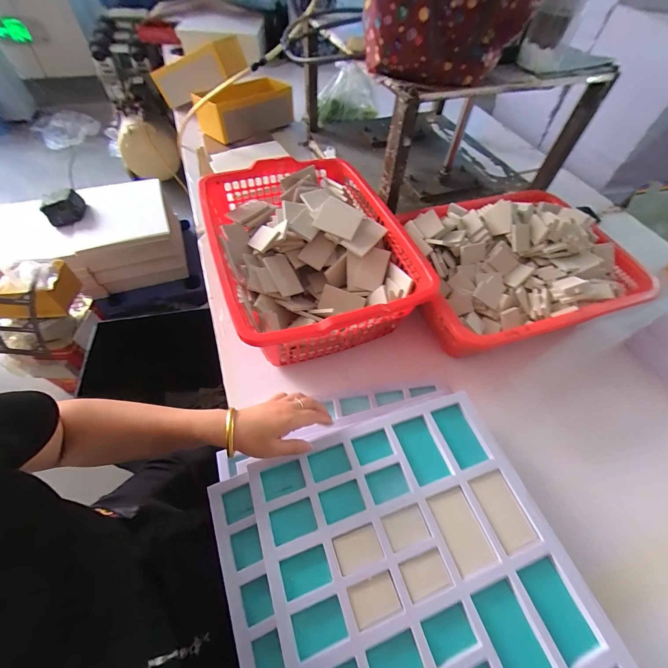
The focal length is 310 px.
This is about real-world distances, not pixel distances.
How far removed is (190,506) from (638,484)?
69.4cm

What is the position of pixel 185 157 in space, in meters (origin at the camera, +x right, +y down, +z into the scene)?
(-0.507, -0.603, 1.075)

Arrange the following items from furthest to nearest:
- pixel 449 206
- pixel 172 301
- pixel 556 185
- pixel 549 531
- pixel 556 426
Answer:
pixel 172 301
pixel 556 185
pixel 449 206
pixel 556 426
pixel 549 531

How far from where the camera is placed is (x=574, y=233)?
595 millimetres

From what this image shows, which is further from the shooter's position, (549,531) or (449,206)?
(449,206)

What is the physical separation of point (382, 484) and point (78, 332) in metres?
1.157

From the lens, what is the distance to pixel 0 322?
3.335 feet

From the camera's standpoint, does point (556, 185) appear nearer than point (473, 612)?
No

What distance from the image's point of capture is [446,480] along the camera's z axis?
16.81 inches

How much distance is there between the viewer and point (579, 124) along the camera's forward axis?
0.708 meters

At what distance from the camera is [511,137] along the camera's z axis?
43.75 inches

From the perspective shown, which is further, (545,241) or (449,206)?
(449,206)

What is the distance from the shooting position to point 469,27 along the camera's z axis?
478mm

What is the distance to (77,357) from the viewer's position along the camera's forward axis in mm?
1107

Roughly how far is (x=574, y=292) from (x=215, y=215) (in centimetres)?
73.6

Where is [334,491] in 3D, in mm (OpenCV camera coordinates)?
(0, 209, 416)

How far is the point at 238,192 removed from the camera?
747mm

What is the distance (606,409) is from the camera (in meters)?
0.577

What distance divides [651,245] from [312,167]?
874 millimetres

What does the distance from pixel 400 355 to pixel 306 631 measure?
45.2 centimetres

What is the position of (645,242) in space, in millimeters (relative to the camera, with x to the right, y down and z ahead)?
(797, -235, 804)

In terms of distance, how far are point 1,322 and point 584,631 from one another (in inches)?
61.55

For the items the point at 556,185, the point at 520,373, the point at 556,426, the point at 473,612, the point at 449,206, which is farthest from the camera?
the point at 556,185
